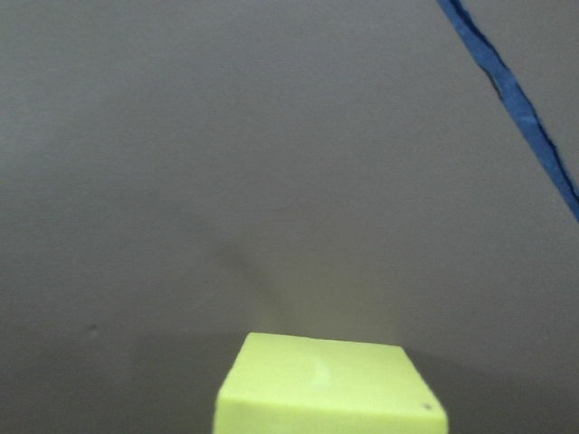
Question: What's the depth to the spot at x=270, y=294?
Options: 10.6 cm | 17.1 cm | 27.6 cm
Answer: 17.1 cm

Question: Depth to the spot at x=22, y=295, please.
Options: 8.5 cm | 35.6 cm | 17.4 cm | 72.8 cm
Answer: 17.4 cm

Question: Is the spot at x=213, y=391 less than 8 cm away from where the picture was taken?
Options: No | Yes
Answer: No

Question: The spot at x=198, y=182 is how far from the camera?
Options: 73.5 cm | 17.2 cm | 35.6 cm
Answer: 17.2 cm

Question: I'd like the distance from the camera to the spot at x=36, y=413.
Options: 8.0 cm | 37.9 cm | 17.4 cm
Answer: 17.4 cm

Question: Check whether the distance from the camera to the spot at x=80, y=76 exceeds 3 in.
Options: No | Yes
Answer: Yes

